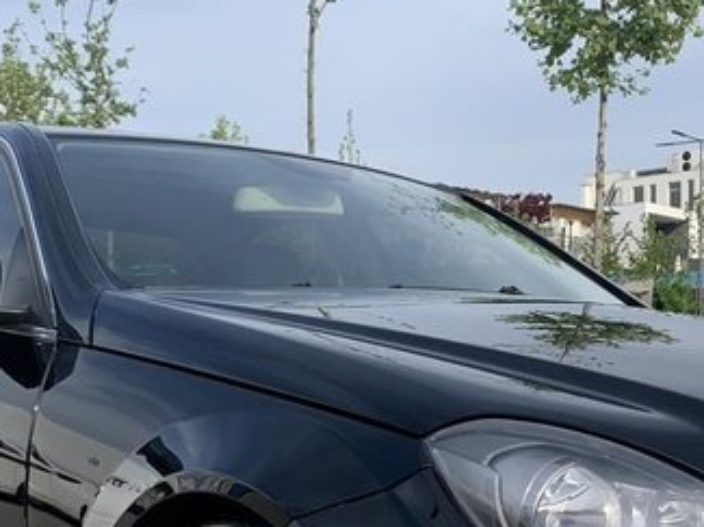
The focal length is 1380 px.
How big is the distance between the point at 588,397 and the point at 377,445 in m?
0.32

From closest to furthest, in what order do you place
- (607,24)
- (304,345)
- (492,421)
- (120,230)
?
1. (492,421)
2. (304,345)
3. (120,230)
4. (607,24)

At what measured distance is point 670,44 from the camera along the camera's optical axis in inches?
510

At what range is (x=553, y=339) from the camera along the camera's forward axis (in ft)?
7.97

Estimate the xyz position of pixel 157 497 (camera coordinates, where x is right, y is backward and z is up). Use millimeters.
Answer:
(-328, -2338, -395)

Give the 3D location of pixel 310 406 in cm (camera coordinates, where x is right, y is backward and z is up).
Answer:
(-6, -216, -22)

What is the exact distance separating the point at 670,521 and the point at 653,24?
11541 mm

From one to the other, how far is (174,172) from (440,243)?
0.72 meters

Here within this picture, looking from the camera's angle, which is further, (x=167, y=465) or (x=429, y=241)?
(x=429, y=241)

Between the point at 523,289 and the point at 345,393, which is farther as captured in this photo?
the point at 523,289

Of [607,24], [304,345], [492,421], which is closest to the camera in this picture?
[492,421]

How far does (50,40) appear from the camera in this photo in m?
18.8

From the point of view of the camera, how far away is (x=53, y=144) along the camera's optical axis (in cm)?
343

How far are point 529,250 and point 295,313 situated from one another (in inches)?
59.3

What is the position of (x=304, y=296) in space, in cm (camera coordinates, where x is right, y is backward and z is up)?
(-10, -294, -7)

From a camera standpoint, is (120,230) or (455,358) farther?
(120,230)

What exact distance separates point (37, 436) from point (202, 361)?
1.58 feet

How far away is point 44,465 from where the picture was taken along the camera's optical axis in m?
2.67

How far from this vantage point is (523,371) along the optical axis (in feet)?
6.96

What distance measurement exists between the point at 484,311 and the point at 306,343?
0.61m

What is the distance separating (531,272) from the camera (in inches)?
146

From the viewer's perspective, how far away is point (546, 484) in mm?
1837

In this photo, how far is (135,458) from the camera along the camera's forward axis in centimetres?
242
